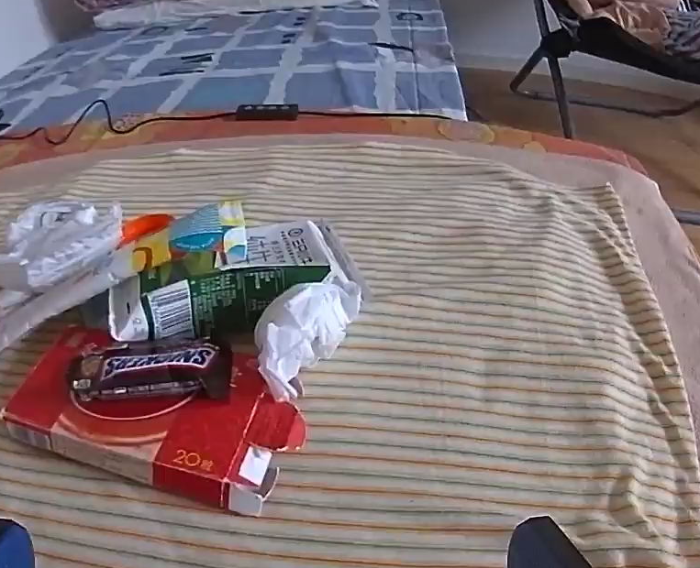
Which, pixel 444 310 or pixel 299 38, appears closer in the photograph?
pixel 444 310

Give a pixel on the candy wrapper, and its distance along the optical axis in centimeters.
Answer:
[150, 370], 25.7 centimeters

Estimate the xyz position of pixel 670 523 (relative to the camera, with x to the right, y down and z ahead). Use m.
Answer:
(0.164, 0.110, 0.229)

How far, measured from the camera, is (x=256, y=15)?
1198 millimetres

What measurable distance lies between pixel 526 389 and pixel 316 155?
27.9cm

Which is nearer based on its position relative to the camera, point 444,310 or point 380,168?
point 444,310

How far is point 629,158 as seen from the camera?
0.592 meters

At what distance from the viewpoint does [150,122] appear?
62.0 cm

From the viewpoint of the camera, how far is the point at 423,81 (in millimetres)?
759

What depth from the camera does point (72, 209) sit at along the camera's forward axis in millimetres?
351

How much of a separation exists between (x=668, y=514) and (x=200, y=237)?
11.30 inches

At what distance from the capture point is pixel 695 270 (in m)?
0.400

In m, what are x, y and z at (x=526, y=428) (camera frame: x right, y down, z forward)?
(0.093, 0.072, 0.278)

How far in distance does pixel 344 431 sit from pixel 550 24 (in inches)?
51.59

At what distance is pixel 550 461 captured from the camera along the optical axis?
0.261 m

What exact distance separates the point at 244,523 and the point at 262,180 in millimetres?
297

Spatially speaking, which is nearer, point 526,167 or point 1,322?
point 1,322

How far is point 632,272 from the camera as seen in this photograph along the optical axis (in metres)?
0.372

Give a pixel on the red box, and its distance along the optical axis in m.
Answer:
(156,431), 0.247 m
